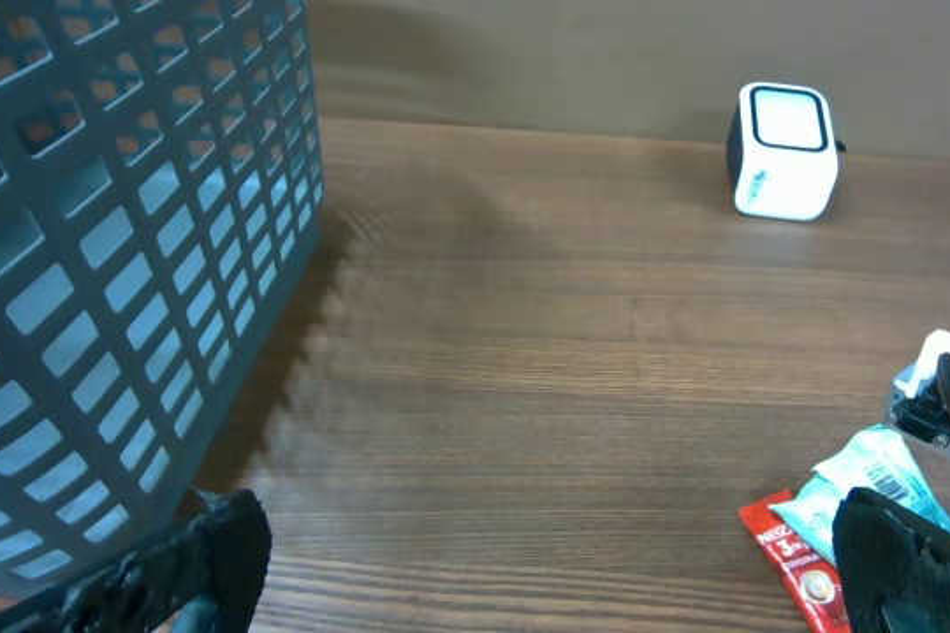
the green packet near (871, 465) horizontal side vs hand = right
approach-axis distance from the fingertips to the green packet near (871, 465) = 17 centimetres
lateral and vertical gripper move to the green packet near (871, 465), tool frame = right: 17 centimetres, then down: 13 centimetres
